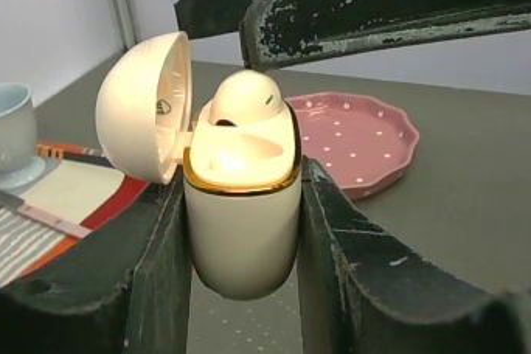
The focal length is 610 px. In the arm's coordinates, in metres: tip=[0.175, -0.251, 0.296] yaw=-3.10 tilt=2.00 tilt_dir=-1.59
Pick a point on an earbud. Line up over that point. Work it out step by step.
Earbud: at (249, 95)
Going straight down, the gripper lands at: (244, 173)
Offset right in the image ≈ 0.005 m
Offset up in the image ≈ -0.007 m (measured in the arm's xy plane; from this camera angle, the point appears above the landing spot)
Image right, in the arm's axes = (cos(yaw), sin(yaw)) = (cos(-3.10), sin(-3.10)) = (-0.999, -0.042)
Image up, in the arm's axes = (-sin(yaw), cos(yaw)) = (0.042, -0.999)
Move = offset right * image right + offset up * image up = 0.005 * (-0.999, -0.042) + (-0.007) * (0.042, -0.999) = (-0.005, 0.007) m
New position = tip + move = (0.175, -0.251) + (-0.005, 0.007) = (0.170, -0.244) m
Length of the move = sqrt((-0.005)^2 + 0.007^2) = 0.009 m
Lined up before the move (within 0.02 m)? 0.009 < 0.02, so yes
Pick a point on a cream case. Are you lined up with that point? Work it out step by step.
Cream case: at (238, 152)
Going straight down, the gripper lands at: (244, 173)
Offset right in the image ≈ 0.002 m
Offset up in the image ≈ -0.026 m (measured in the arm's xy plane; from this camera angle, the point appears above the landing spot)
Image right, in the arm's axes = (cos(yaw), sin(yaw)) = (cos(-3.10), sin(-3.10)) = (-0.999, -0.042)
Image up, in the arm's axes = (-sin(yaw), cos(yaw)) = (0.042, -0.999)
Move = offset right * image right + offset up * image up = 0.002 * (-0.999, -0.042) + (-0.026) * (0.042, -0.999) = (-0.003, 0.026) m
New position = tip + move = (0.175, -0.251) + (-0.003, 0.026) = (0.172, -0.225) m
Length of the move = sqrt((-0.003)^2 + 0.026^2) = 0.026 m
Lined up (within 0.02 m)? 0.026 >= 0.02, so no
